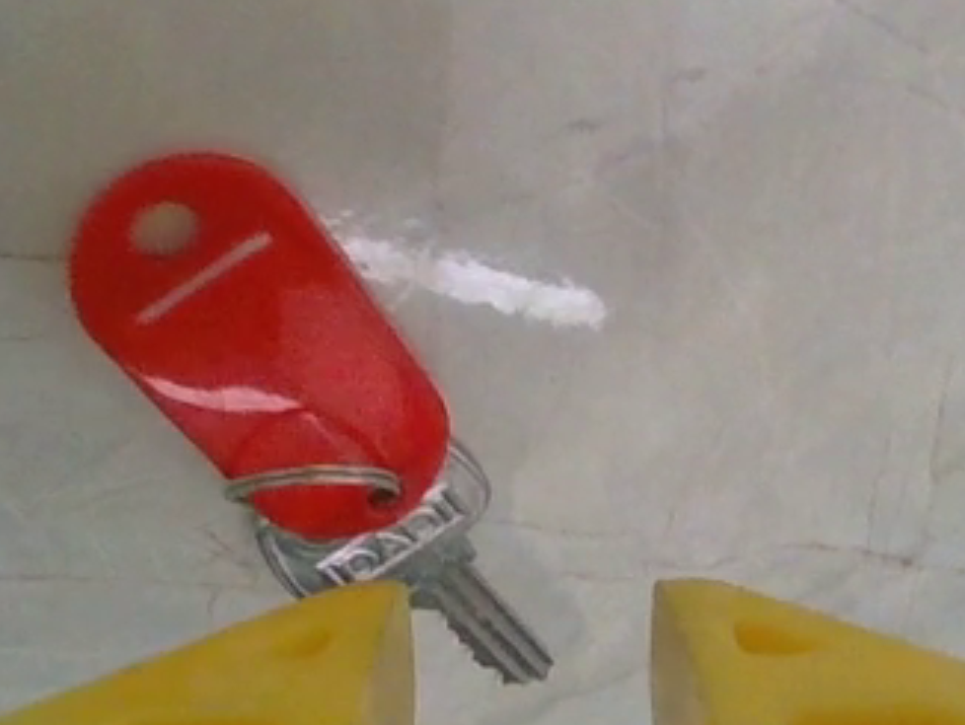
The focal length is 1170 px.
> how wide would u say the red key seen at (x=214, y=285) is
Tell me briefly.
The red key seen at (x=214, y=285): about 22 mm.
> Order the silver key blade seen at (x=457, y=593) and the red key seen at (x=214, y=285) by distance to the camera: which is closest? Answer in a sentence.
The red key is closer to the camera.
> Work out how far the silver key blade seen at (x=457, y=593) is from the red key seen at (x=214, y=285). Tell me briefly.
Around 58 mm, point to point.
